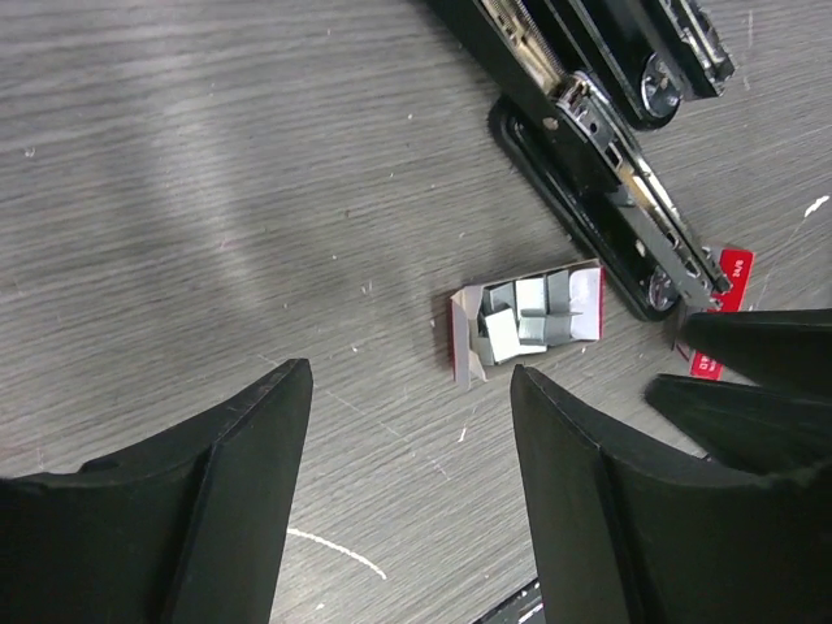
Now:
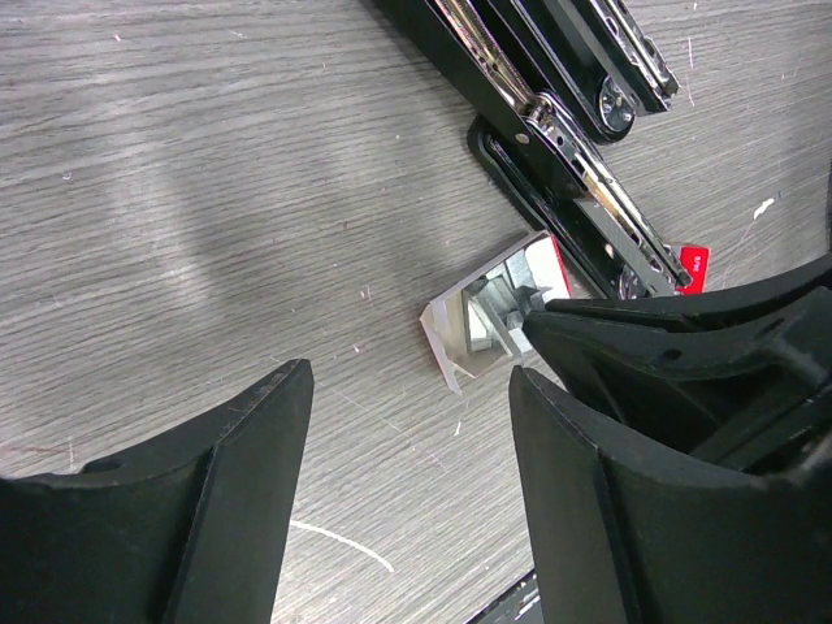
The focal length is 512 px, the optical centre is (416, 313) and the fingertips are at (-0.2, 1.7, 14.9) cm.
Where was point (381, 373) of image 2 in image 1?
[381, 375]
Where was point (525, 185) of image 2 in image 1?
[551, 175]
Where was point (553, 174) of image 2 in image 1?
[583, 165]
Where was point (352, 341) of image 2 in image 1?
[350, 340]
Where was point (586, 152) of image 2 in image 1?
[623, 141]
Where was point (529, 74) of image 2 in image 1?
[564, 50]
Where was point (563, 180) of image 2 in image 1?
[594, 171]
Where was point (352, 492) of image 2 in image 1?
[345, 497]
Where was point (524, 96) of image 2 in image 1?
[556, 75]
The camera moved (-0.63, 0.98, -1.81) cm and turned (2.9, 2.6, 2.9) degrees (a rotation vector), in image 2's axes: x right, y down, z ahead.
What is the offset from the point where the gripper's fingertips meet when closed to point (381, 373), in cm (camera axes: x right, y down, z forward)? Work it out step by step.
Match in image 1: (381, 375)
Lens distortion: small
Corrected for the turn = (381, 375) rotated by (-2.9, -2.6, -2.9) degrees = (361, 404)
Shift in y = 404 - 373 = 31 px
Pixels from centre = 404 - 313 = 91 px
Depth = (focal length * move down - pixels from centre * move ahead) / shift = (512 * 0.98 - 91 * (-1.81)) / 31 = (501.76 - (-164.71)) / 31 = 666.47 / 31 = 21.5 cm
Right of the camera = (x - centre x) * depth / focal length = (381 - 416) * 21.5 / 512 = -1.5 cm
Down from the camera = (y - centre y) * depth / focal length = (373 - 313) * 21.5 / 512 = 2.5 cm
From the fingertips = (right, down, depth) - fingertips = (-1.5, 2.5, 21.5) - (-0.2, 1.7, 14.9) = (-1.3, 0.8, 6.6) cm
Would the fingertips close on that exact spot? no
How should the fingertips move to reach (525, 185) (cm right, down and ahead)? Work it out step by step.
Match in image 1: (551, 175)
Lens distortion: small
Corrected for the turn = (551, 175) rotated by (-2.9, -2.6, -2.9) degrees = (519, 198)
Shift in y = 198 - 185 = 13 px
Pixels from centre = 198 - 313 = -115 px
Depth = (focal length * move down - pixels from centre * move ahead) / shift = (512 * 0.98 - (-115) * (-1.81)) / 13 = (501.76 - 208.15) / 13 = 293.61 / 13 = 22.6 cm
Right of the camera = (x - centre x) * depth / focal length = (525 - 416) * 22.6 / 512 = 4.8 cm
Down from the camera = (y - centre y) * depth / focal length = (185 - 313) * 22.6 / 512 = -5.7 cm
From the fingertips = (right, down, depth) - fingertips = (4.8, -5.7, 22.6) - (-0.2, 1.7, 14.9) = (5.0, -7.4, 7.7) cm
Would the fingertips close on that exact spot? no
